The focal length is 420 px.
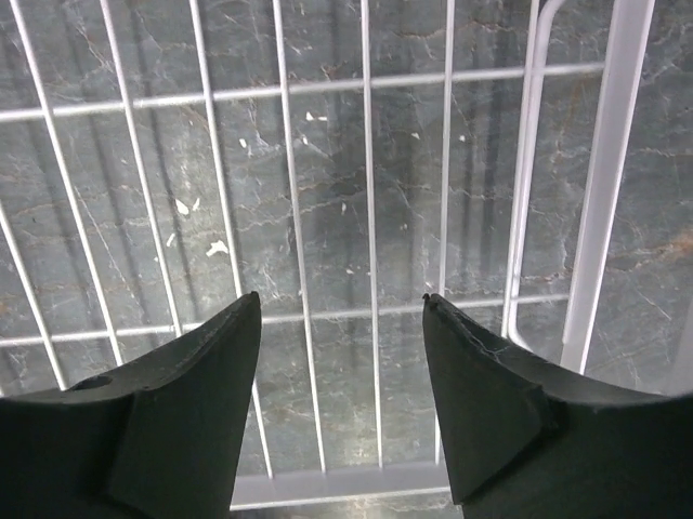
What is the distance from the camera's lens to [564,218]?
0.667 ft

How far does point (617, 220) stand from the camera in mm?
204

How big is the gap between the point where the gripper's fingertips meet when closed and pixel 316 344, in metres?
0.082

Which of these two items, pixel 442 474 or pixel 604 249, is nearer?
pixel 604 249

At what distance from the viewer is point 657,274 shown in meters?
0.215

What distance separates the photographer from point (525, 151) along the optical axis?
0.627ft

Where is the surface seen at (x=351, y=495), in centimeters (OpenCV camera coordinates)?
(0.3, 15.0, 26.7)

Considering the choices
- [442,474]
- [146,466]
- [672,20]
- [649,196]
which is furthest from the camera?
[442,474]

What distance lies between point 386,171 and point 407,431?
0.154 metres

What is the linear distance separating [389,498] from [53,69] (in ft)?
0.958

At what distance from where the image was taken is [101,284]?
209 millimetres

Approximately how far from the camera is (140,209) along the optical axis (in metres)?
0.196

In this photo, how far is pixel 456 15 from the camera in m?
0.170

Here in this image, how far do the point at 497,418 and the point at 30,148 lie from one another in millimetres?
213

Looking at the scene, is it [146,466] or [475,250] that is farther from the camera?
[475,250]

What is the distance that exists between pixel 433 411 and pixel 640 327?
0.122m

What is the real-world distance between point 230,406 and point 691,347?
0.833 ft

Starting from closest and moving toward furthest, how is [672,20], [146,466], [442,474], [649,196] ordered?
[146,466]
[672,20]
[649,196]
[442,474]

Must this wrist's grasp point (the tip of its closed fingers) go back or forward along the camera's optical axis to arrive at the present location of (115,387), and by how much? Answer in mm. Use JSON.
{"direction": "back", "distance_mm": 79}

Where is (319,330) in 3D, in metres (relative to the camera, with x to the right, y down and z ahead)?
(-0.014, 0.036, 0.222)

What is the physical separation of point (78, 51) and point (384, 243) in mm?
154

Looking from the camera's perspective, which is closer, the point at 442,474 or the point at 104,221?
the point at 104,221

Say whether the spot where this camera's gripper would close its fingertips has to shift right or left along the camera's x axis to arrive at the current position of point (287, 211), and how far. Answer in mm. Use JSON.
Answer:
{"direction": "left", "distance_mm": 26}

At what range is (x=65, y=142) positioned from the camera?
0.603 feet

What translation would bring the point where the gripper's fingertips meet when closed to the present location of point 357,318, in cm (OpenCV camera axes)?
(0.8, 1.3, 7.1)

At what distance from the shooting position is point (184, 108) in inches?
7.10

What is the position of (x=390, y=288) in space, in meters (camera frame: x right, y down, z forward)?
(0.022, 0.014, 0.214)
